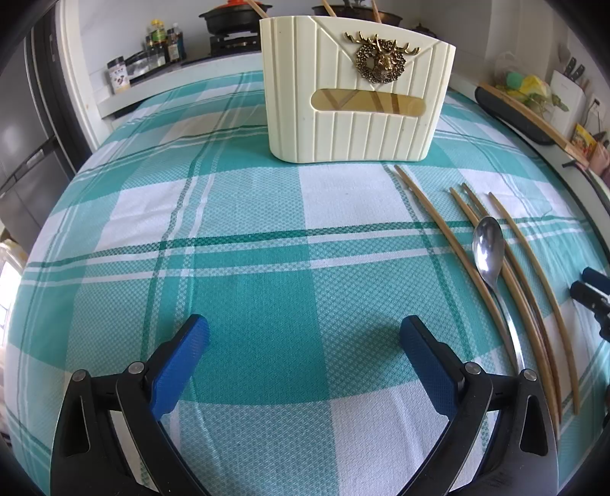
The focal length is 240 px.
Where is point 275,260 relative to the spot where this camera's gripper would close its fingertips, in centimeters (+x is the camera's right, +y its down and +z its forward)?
(-1.5, -3.1, 0.5)

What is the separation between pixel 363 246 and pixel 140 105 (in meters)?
0.639

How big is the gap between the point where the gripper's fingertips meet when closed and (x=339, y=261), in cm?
3.7

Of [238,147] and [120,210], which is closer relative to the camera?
[120,210]

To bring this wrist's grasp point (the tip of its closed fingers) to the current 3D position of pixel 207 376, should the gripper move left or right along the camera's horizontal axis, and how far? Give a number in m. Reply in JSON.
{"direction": "left", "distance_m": 0.045}

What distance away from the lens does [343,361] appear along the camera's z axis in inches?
3.99

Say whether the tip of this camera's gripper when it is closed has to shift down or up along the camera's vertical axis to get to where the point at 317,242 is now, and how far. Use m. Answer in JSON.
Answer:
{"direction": "up", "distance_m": 0.041}

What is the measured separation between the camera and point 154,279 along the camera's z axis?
0.126 meters

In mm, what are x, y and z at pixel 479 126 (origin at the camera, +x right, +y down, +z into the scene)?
(330, -235, 300)

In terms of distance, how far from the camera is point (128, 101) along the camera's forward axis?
0.395 meters

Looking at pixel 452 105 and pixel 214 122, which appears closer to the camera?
pixel 214 122

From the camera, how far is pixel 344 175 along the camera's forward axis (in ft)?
0.599

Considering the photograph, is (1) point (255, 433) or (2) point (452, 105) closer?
(1) point (255, 433)

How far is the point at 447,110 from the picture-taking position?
333 mm

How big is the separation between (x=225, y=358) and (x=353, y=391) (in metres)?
0.063

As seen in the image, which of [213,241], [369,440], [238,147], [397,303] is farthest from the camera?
[238,147]

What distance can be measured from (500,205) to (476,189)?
3.0cm

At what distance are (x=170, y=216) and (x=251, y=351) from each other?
119 mm

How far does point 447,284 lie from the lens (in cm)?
12.3

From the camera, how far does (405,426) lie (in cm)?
7.9

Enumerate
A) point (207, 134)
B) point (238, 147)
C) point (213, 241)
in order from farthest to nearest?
point (207, 134), point (238, 147), point (213, 241)

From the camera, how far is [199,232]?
14.7 centimetres

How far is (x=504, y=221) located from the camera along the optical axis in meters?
0.157

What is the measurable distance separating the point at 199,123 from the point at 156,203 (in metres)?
0.167

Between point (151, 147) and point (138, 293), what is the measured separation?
0.707 ft

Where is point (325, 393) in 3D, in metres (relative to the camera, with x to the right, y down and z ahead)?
(0.010, 0.063, 0.092)

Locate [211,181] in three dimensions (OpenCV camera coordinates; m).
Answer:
(-0.077, -0.059, 0.180)
